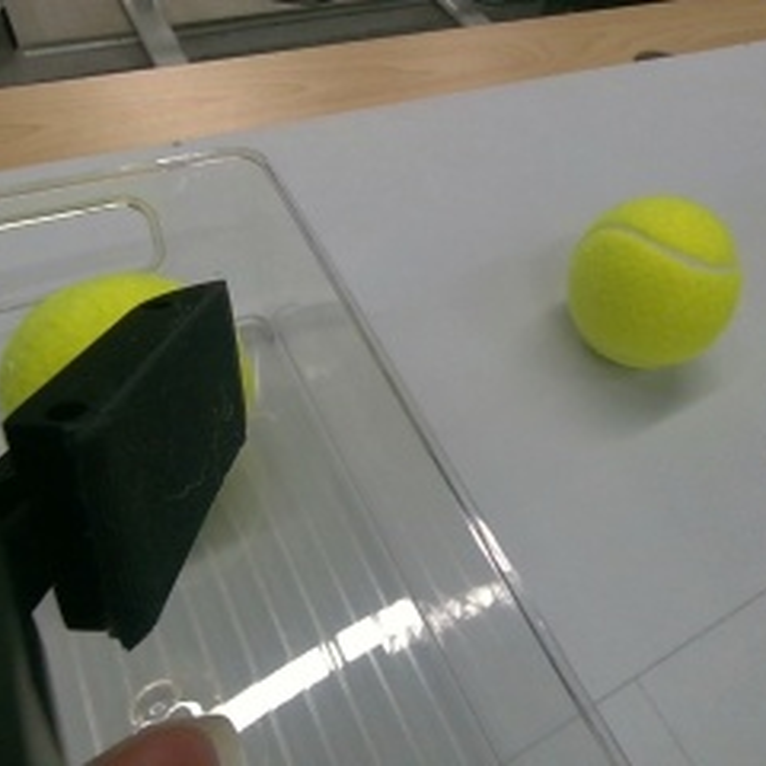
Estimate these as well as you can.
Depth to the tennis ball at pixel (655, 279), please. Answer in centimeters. It's roughly 24.4 cm from the lens.
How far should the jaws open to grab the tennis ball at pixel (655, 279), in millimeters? I'd estimate 61 mm.
